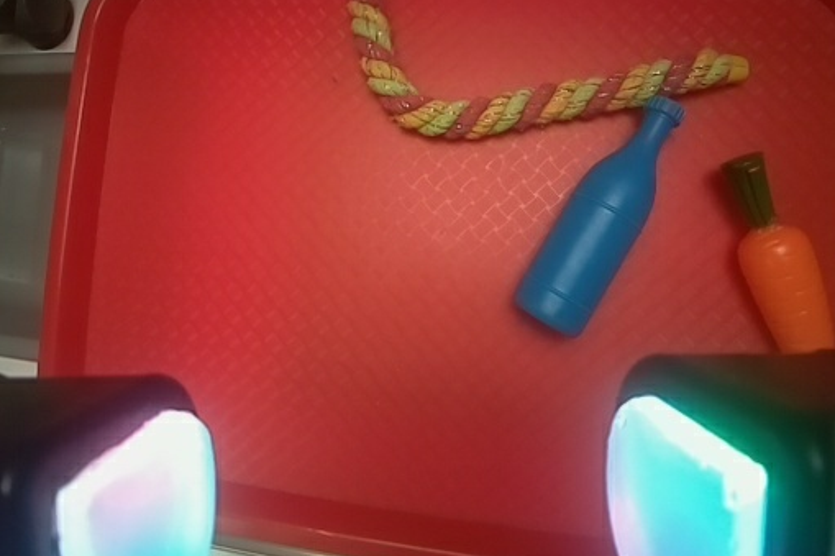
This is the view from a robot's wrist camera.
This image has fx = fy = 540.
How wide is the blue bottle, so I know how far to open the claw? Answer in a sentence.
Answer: It measures about 3.2 centimetres.
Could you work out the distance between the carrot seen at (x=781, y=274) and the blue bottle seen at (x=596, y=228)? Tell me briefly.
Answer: Somewhere around 7.8 centimetres.
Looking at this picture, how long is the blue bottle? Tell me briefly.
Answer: Around 10.9 centimetres, longest side.
